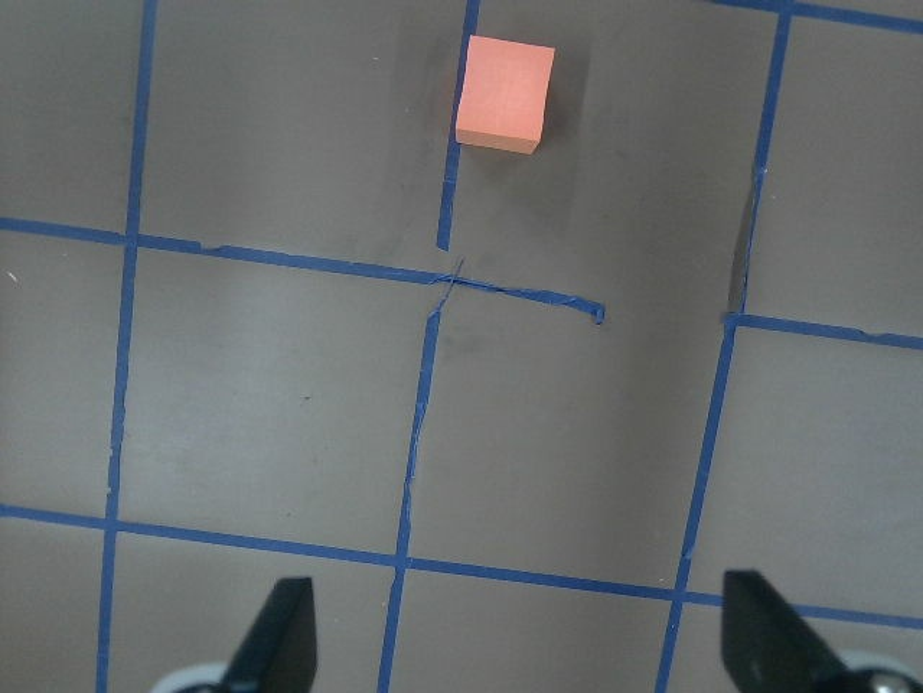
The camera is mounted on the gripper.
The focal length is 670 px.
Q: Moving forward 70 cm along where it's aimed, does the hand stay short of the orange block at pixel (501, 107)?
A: No
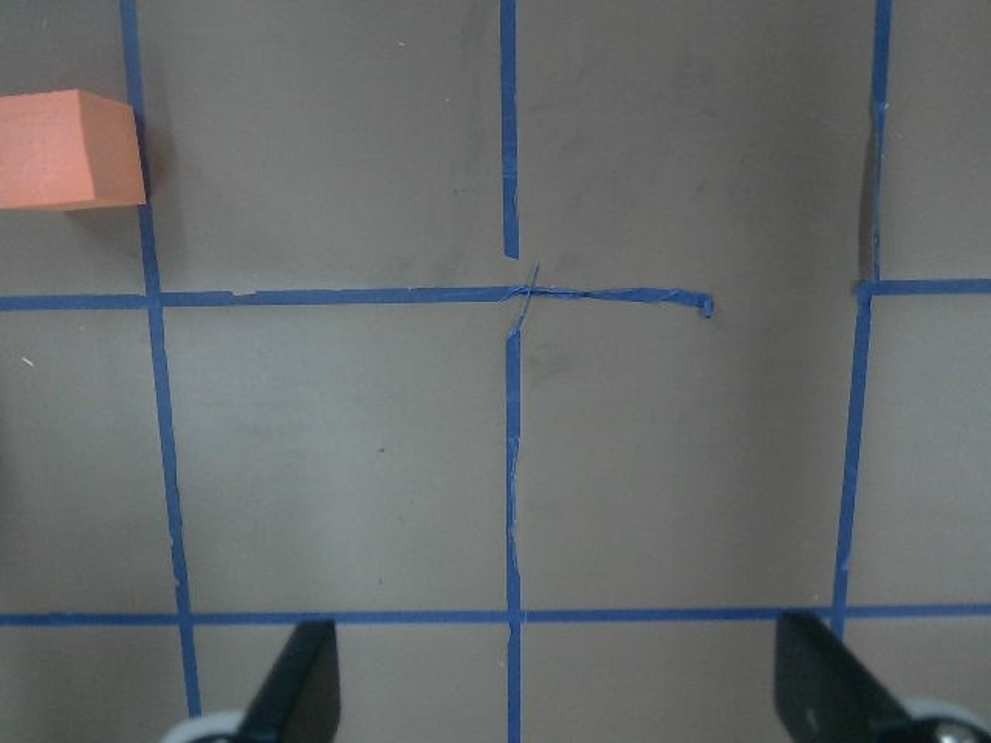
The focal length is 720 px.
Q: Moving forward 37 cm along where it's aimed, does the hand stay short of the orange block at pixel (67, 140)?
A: No
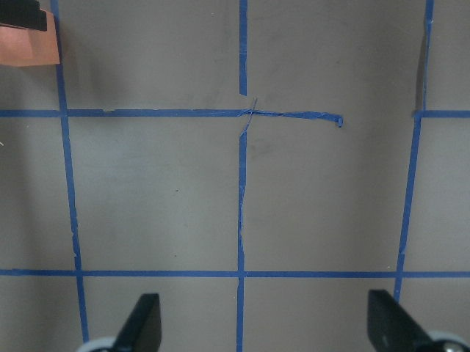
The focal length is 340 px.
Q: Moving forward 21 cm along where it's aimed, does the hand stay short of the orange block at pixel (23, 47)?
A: Yes
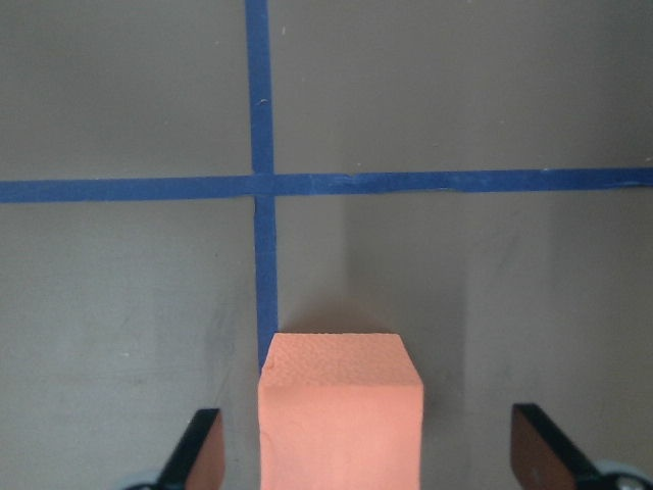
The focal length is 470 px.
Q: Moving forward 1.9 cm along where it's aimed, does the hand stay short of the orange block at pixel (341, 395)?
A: No
